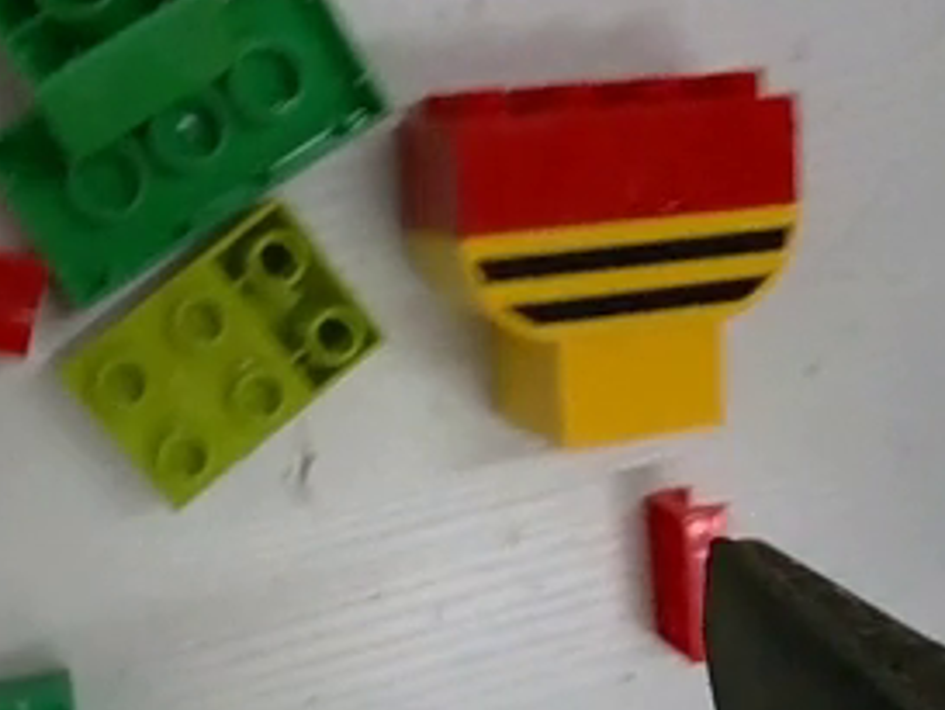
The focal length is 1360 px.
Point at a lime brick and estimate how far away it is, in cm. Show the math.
Position in the image: (230, 355)
Endpoints: (112, 438), (327, 269)
Span in the image = sqrt((327 - 112)^2 + (438 - 269)^2) = 273 px
Actual span: about 4.6 cm
Depth = focal length * actual span / span in the image = 1360 * 4.6 / 273 = 22.9 cm
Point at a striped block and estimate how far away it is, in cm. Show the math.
Position in the image: (604, 237)
Endpoints: (431, 277), (787, 250)
Span in the image = sqrt((787 - 431)^2 + (277 - 250)^2) = 357 px
Actual span: about 6.3 cm
Depth = focal length * actual span / span in the image = 1360 * 6.3 / 357 = 24.0 cm
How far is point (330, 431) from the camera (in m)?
0.255
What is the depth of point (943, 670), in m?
0.102
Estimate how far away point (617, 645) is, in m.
0.281
